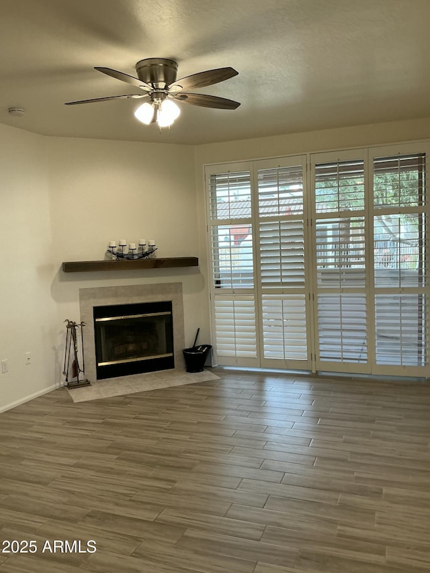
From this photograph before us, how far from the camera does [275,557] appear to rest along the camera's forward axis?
2193 mm

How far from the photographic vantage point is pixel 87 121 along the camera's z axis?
4.31 m

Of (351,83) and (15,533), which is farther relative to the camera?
(351,83)

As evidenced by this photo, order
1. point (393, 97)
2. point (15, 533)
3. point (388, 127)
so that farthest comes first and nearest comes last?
1. point (388, 127)
2. point (393, 97)
3. point (15, 533)

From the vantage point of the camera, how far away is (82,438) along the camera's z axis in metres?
3.68

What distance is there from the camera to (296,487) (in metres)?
2.82

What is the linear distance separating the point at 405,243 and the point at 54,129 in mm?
3624

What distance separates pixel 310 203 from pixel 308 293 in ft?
3.17

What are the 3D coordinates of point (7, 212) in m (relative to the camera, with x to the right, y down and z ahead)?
(-1.93, -0.69, 4.45)

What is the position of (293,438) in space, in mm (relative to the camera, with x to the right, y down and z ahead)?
(583, 1121, 3518)

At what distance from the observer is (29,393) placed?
4703 millimetres

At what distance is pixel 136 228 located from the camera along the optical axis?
17.5 ft

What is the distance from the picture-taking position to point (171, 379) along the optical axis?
204 inches

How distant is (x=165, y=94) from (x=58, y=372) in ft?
10.6

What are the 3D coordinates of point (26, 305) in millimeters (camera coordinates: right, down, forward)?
(-1841, 184, 4652)

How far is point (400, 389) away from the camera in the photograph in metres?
4.56

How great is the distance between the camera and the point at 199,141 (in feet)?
17.4

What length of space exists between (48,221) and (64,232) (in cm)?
19

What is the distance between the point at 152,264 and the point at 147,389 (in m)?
1.34

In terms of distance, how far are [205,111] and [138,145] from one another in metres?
1.40

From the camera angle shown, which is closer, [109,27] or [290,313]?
[109,27]

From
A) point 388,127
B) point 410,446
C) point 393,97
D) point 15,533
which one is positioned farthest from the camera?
point 388,127

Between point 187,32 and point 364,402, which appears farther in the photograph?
point 364,402
